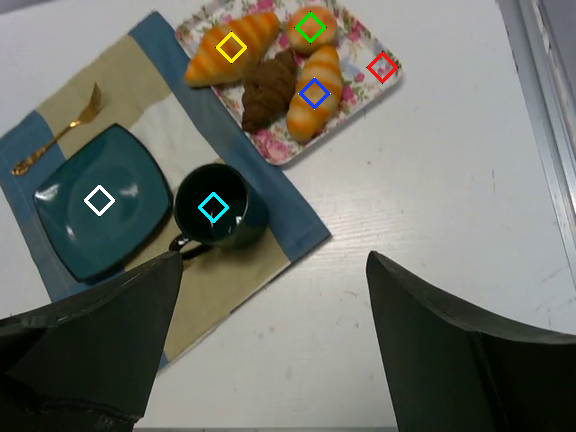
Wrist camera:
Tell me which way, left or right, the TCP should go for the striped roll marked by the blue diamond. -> To grasp the striped roll marked by the blue diamond, the jaws have to slide right.
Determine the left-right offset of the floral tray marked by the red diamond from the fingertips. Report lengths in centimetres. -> The lateral shift required before the jaws line up with the floral tray marked by the red diamond is 12.9cm to the right.
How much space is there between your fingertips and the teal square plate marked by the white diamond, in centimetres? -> The teal square plate marked by the white diamond is located 43.6cm from the end effector's fingertips.
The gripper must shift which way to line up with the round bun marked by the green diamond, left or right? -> The round bun marked by the green diamond is positioned to the gripper's right.
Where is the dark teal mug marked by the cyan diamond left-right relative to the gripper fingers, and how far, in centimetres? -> The left/right gap between the gripper fingers and the dark teal mug marked by the cyan diamond measures 9.1cm to the left.
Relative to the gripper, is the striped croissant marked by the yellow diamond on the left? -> Yep.
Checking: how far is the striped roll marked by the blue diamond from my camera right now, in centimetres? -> The striped roll marked by the blue diamond sits 43.7cm from the camera.
